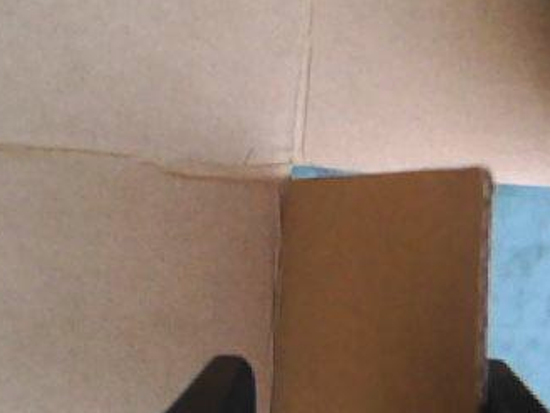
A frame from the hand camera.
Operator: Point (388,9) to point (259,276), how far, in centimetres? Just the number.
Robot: 6.6
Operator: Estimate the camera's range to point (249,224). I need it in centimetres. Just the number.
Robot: 17.9
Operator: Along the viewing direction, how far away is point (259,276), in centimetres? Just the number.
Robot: 17.9
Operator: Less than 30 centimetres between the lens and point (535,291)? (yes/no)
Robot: Yes.
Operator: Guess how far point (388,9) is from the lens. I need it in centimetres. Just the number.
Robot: 18.4
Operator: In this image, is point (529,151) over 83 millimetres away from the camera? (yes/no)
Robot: Yes.
